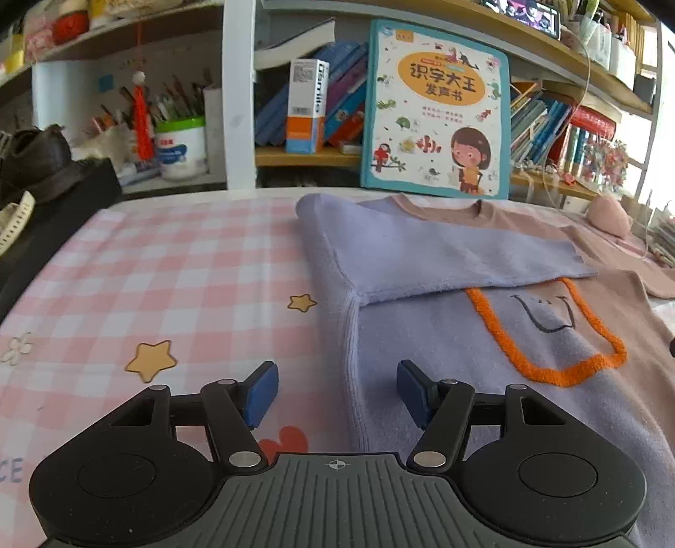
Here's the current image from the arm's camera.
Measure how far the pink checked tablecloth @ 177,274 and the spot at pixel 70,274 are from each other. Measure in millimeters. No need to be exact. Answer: 133 millimetres
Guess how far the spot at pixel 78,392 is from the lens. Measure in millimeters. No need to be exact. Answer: 138 millimetres
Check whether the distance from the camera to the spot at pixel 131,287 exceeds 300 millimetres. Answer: No
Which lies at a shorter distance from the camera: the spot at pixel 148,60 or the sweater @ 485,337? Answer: The sweater @ 485,337
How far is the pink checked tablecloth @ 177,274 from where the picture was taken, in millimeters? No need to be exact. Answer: 244 millimetres
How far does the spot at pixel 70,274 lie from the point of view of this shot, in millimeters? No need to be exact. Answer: 231 millimetres
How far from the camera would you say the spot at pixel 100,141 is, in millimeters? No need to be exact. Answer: 394 millimetres
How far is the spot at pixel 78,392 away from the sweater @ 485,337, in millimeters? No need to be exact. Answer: 267 millimetres
